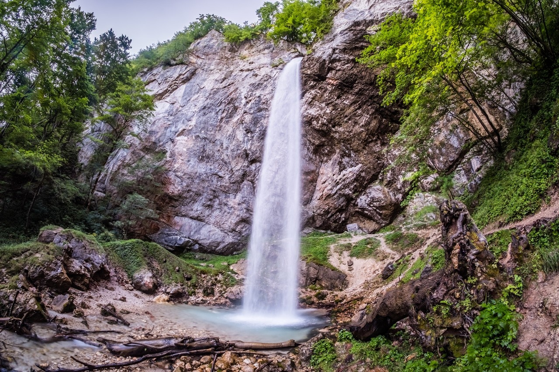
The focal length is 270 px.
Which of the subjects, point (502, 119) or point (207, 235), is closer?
point (502, 119)

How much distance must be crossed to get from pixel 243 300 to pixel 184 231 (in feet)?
29.9

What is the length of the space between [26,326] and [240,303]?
8.29 m

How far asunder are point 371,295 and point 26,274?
10.9 metres

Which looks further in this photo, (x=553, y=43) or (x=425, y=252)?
(x=425, y=252)

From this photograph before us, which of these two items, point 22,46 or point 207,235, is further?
point 207,235

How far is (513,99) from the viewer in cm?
920

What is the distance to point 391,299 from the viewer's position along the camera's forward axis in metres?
5.20

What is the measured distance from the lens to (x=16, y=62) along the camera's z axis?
423 inches

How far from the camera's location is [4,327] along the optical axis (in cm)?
481

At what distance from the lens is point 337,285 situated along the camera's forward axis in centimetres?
1262

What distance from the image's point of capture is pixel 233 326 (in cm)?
842

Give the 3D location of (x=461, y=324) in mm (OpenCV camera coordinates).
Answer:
(2648, 2011, 3857)

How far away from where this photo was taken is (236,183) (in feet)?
67.3

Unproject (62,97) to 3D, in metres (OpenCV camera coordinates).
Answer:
(-10.72, -4.38, 13.11)

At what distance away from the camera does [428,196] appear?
1502 centimetres

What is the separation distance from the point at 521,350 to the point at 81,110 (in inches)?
832

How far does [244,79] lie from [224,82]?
2073mm

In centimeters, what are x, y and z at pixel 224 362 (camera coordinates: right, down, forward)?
(-113, 362, 545)

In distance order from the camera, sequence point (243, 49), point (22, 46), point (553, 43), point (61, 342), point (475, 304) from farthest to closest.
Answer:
point (243, 49) > point (22, 46) > point (553, 43) > point (61, 342) > point (475, 304)

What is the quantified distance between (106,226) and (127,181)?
3377 millimetres

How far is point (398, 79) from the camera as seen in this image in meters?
8.35

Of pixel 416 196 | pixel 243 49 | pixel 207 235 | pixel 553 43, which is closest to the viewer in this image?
pixel 553 43
